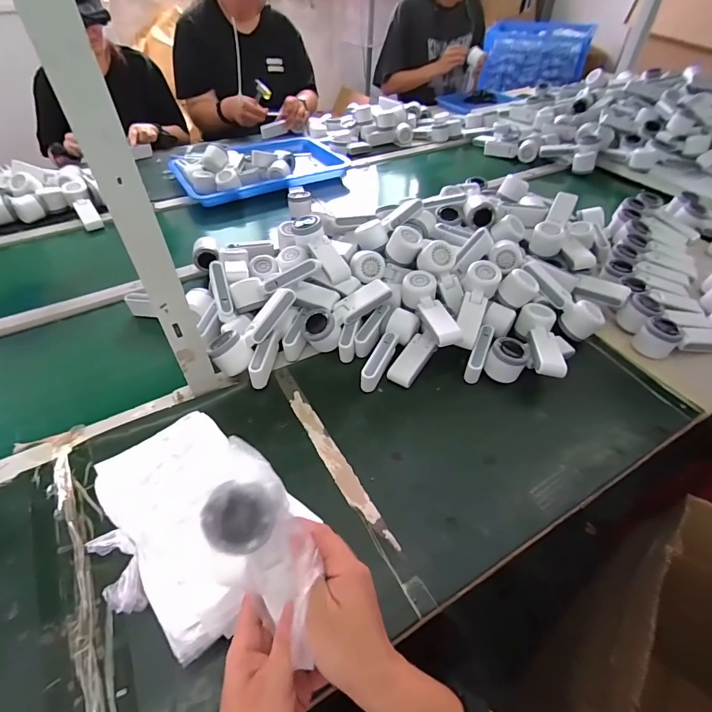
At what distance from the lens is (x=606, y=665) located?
0.603 m

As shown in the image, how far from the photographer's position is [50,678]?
1.315 feet

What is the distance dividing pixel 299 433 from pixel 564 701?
0.599 meters

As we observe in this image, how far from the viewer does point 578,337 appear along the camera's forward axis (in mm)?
733

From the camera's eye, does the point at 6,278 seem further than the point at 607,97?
Yes

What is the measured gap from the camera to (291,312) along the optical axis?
0.713m

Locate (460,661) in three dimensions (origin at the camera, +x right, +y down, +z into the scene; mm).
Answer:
(172, 501, 668)

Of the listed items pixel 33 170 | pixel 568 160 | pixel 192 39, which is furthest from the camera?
pixel 192 39

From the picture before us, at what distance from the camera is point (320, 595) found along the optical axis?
30.8cm

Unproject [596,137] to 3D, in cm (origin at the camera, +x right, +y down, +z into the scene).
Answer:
(71.3, -64.8, 120.7)

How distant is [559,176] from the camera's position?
126.5 cm

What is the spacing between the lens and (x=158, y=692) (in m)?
0.387

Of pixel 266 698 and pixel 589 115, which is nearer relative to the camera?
pixel 266 698

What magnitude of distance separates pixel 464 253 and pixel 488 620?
2.216 ft

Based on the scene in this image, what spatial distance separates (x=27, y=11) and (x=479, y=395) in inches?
25.33

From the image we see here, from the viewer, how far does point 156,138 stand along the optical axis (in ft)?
4.269

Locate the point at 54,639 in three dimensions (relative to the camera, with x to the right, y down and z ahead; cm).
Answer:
(-31.1, 29.3, 42.0)

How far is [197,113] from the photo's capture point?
158.2 cm

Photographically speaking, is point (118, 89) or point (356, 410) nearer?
point (356, 410)

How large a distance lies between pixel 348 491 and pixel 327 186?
40.48 inches

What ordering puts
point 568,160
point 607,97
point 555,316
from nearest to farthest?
point 555,316 → point 568,160 → point 607,97

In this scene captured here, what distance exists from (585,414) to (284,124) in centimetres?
138.5

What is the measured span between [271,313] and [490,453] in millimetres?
393
